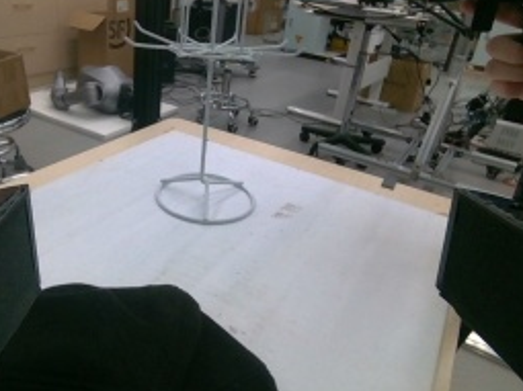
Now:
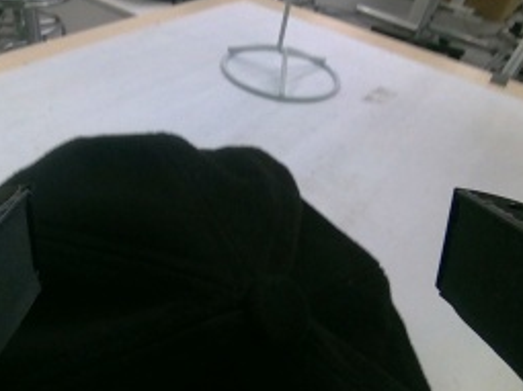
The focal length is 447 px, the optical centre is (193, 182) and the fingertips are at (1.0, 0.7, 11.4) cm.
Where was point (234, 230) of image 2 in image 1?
[140, 365]
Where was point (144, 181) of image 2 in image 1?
[79, 334]
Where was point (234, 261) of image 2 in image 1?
[139, 388]
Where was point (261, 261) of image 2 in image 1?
[157, 385]
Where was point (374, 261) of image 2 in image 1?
[261, 364]
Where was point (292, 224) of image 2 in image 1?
[185, 348]
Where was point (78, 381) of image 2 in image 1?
out of view
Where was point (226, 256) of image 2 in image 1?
[133, 385]
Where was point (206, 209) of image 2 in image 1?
[120, 352]
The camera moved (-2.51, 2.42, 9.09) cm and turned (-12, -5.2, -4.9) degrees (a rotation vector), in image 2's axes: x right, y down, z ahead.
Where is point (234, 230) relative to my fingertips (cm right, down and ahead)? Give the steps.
Same point in image 1: (140, 365)
Lens distortion: small
Corrected for the turn = (140, 365) rotated by (12, 5.2, 4.9) degrees = (172, 259)
Parallax in x = 172 - 234 = -62 px
Pixels from centre = 172 - 193 = -21 px
Depth = (focal length · move right - pixels from centre · move ahead) / parallax = (447 · (-2.51) - (-21) · 9.09) / (-62) = (-1121.97 - (-190.89)) / (-62) = -931.08 / (-62) = 15.0 cm
Right of the camera = (x - centre x) · depth / focal length = (234 - 193) · 15.0 / 447 = 1.4 cm
Down from the camera = (y - centre y) · depth / focal length = (230 - 182) · 15.0 / 447 = 1.6 cm
Offset = (right, down, depth) - fingertips = (1.4, 1.6, 15.0) - (1.0, 0.7, 11.4) = (0.4, 0.9, 3.6) cm
Between the fingers? no
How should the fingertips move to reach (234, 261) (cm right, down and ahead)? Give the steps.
Same point in image 1: (139, 388)
Lens distortion: small
Corrected for the turn = (139, 388) rotated by (12, 5.2, 4.9) degrees = (170, 279)
Parallax in x = 170 - 234 = -64 px
Pixels from centre = 170 - 193 = -23 px
Depth = (focal length · move right - pixels from centre · move ahead) / parallax = (447 · (-2.51) - (-23) · 9.09) / (-64) = (-1121.97 - (-209.07)) / (-64) = -912.9 / (-64) = 14.3 cm
Right of the camera = (x - centre x) · depth / focal length = (234 - 193) · 14.3 / 447 = 1.3 cm
Down from the camera = (y - centre y) · depth / focal length = (261 - 182) · 14.3 / 447 = 2.5 cm
Offset = (right, down, depth) - fingertips = (1.3, 2.5, 14.3) - (1.0, 0.7, 11.4) = (0.3, 1.8, 2.9) cm
Between the fingers? no
